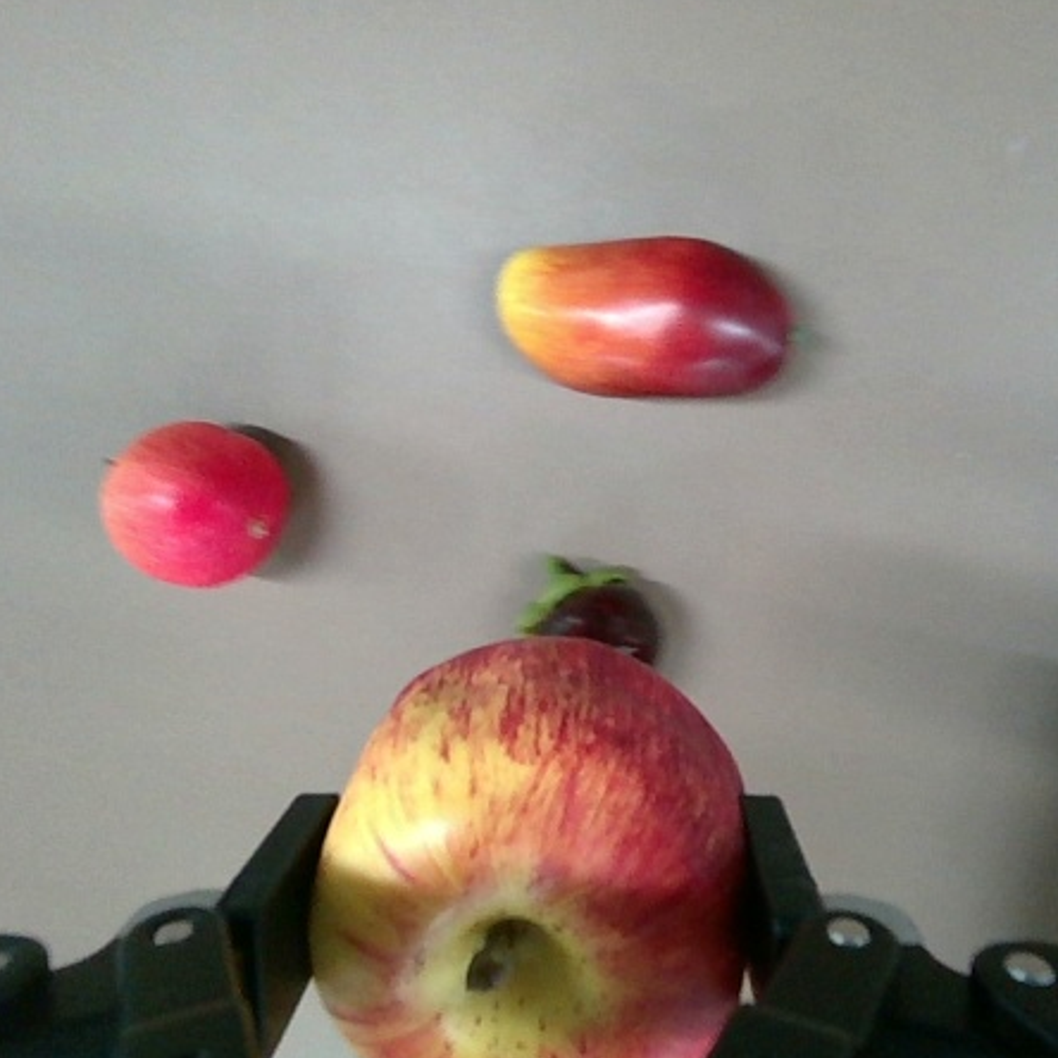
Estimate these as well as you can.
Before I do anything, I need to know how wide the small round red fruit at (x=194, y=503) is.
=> 8.1 cm
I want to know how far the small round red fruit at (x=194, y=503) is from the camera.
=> 40.4 cm
